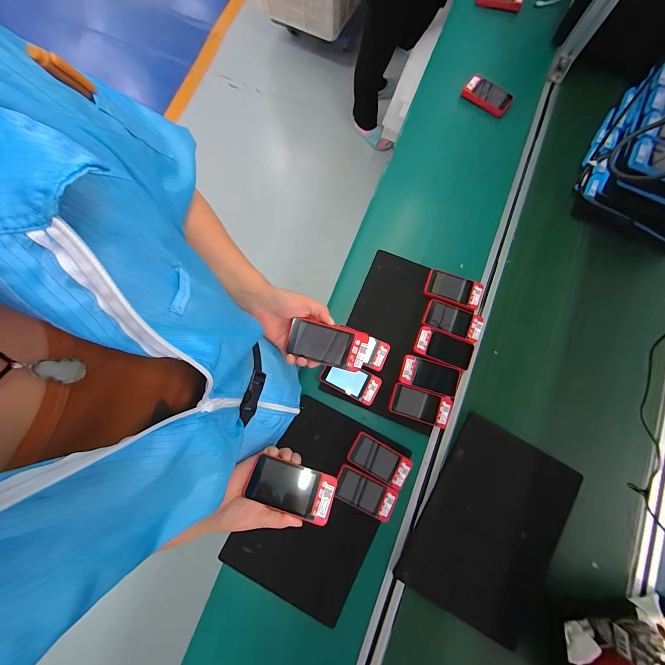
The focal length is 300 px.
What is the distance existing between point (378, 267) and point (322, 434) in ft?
1.273

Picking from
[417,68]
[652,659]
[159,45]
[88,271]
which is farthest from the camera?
[159,45]

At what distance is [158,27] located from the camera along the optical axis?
5.630 feet

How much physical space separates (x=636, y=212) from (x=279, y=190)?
1.739 metres

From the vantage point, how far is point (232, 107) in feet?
5.678

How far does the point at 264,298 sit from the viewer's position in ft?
1.367

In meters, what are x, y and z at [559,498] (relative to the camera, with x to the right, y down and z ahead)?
(0.431, 0.314, 0.559)

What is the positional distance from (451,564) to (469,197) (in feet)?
2.853

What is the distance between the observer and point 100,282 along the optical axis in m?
0.149

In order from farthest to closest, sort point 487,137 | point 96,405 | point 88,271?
point 487,137
point 96,405
point 88,271

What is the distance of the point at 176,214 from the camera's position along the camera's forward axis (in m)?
0.329

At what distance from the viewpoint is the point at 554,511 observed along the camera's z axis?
554 millimetres

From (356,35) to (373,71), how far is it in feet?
0.556

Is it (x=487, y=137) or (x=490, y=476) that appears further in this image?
(x=487, y=137)

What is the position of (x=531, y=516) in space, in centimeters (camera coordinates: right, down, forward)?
(37.8, 34.9, 56.0)

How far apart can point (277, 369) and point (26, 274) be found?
315mm

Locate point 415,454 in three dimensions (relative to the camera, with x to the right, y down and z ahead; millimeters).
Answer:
(173, 255, 614)

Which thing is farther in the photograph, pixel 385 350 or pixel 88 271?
pixel 385 350

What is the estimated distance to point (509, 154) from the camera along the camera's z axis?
764 millimetres

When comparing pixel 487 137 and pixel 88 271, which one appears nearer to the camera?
pixel 88 271

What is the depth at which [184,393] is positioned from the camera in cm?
26.2

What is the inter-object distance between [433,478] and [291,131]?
1921 millimetres

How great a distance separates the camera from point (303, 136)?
1.738m
